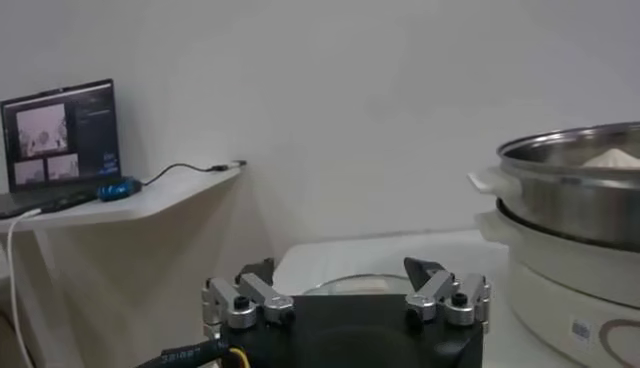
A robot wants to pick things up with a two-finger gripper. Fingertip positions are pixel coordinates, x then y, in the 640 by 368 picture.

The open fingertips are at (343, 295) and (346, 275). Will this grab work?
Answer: Yes

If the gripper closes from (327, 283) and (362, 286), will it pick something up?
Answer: No

